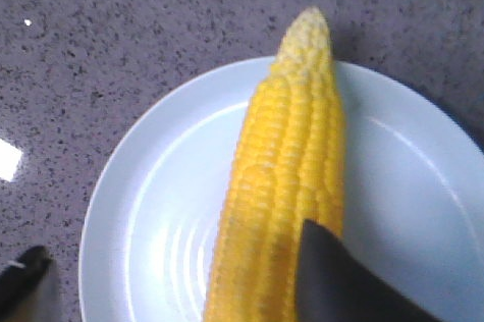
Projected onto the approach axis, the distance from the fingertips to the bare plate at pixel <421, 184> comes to 84 mm.
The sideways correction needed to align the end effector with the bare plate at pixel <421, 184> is 96 mm to the right.
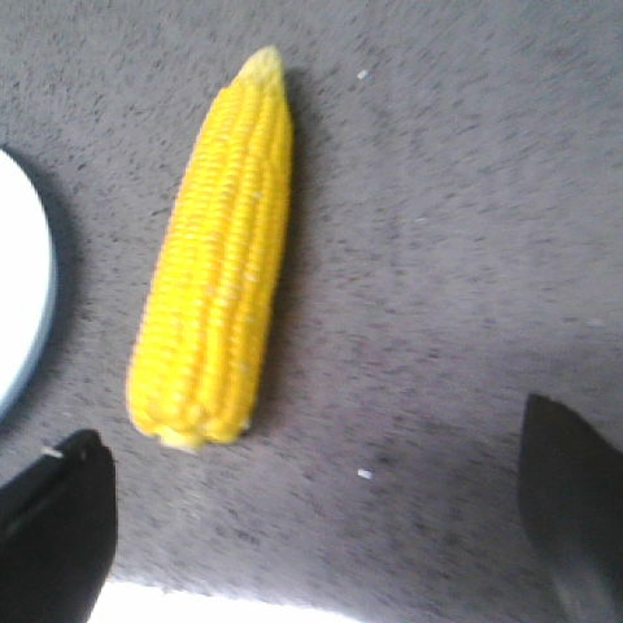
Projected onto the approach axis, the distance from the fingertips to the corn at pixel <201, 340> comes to 111 mm.
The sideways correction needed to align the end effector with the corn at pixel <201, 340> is 42 mm to the left.
